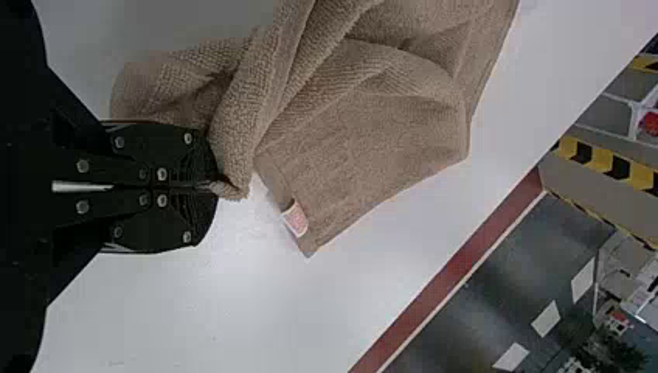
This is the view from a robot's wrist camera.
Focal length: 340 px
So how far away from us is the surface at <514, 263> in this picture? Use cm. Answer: I'd estimate 336.3 centimetres.
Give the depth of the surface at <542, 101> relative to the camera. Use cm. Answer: It's about 40.5 centimetres away.
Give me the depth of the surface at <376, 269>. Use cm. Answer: 39.5 centimetres.
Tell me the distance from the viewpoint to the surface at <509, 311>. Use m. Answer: Depth: 4.314 metres.
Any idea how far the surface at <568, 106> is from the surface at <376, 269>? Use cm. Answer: The distance is about 33.3 centimetres.
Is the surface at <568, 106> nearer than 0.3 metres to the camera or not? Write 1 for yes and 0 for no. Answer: 0
